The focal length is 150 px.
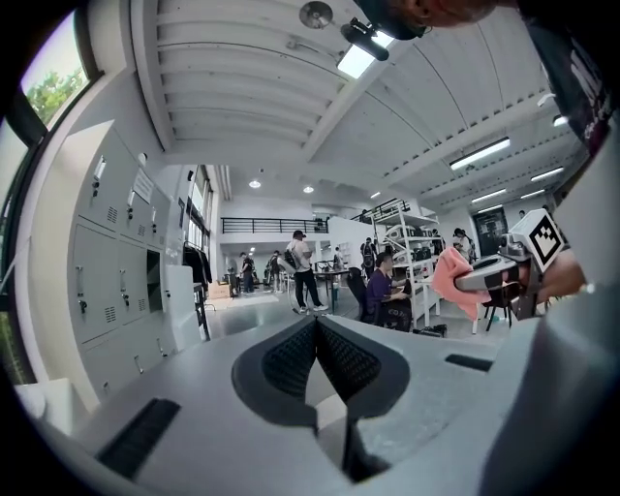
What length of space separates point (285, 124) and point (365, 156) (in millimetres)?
1416

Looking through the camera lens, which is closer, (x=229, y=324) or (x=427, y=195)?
(x=229, y=324)

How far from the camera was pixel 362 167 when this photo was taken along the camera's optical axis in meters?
2.46

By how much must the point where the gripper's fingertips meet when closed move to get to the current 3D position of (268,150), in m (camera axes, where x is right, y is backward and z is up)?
(-0.588, -1.616, 1.339)

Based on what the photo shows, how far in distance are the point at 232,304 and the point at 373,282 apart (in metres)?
3.51

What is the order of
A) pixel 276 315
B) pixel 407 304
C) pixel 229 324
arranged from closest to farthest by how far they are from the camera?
pixel 407 304
pixel 229 324
pixel 276 315

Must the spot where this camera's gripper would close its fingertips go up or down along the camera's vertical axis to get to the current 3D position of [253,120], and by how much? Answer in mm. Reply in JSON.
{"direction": "up", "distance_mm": 1501}

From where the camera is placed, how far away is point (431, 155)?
1840 mm

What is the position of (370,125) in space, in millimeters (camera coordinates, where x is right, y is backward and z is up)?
(771, -1515, 1579)

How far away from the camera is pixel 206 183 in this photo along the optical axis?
4423mm

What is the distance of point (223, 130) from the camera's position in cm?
133.3

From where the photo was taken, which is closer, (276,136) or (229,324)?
(276,136)

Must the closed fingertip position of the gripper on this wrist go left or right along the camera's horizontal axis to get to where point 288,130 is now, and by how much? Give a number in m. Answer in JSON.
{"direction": "left", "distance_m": 0.305}

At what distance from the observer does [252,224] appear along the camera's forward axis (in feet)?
17.98

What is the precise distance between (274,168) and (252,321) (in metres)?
2.51

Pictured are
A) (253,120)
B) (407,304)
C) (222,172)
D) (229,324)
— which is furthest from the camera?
(222,172)

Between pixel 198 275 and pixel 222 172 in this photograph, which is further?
pixel 222 172

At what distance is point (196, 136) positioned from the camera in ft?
4.17

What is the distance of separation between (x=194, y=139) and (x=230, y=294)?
4366mm

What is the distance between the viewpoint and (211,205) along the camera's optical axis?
4.98 meters

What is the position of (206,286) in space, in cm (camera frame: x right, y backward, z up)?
(-198.6, -236.3, -77.4)

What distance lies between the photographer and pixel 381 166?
2436 mm

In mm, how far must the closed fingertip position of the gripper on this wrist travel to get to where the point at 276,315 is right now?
2831

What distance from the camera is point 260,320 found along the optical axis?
91.36 inches

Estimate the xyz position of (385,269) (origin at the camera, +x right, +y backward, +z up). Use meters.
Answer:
(0.989, -1.833, -0.328)

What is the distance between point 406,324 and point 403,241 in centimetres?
132.3

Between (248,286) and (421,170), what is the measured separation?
629.9 cm
